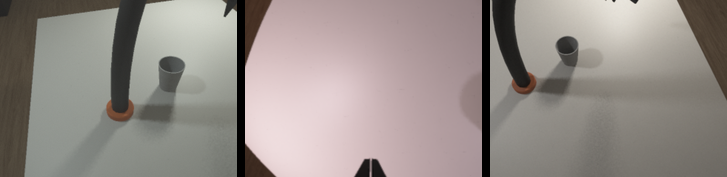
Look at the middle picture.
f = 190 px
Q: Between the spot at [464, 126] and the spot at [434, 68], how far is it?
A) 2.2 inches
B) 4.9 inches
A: B)
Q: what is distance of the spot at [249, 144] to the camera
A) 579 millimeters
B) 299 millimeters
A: A)
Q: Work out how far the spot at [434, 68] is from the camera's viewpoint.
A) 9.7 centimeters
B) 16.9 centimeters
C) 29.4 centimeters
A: C)
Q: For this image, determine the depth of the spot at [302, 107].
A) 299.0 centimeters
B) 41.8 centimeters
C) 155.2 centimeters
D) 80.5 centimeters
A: B)
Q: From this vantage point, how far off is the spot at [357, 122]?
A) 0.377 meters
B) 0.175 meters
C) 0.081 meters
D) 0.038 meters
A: A)
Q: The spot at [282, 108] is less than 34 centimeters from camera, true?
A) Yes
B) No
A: B)
